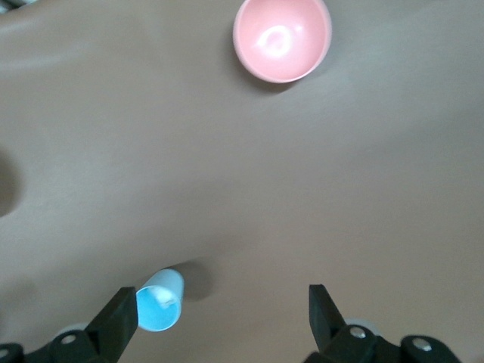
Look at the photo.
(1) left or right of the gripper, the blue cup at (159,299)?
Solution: Left
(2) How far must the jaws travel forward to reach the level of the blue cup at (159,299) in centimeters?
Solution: 29.4 cm
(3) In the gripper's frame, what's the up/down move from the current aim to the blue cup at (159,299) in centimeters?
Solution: 16.5 cm down
